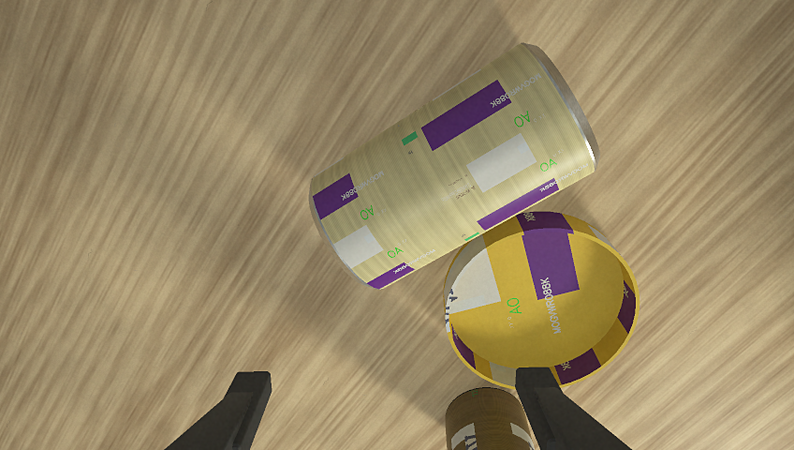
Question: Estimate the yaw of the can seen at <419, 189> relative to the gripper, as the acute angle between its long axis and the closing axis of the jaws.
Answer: 33°

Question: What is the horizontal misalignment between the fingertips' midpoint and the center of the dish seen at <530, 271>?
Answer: 4 inches

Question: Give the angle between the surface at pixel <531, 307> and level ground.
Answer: 0°

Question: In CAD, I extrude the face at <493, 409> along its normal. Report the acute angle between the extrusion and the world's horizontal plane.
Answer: 0°

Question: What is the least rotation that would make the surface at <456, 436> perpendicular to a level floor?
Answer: 0°

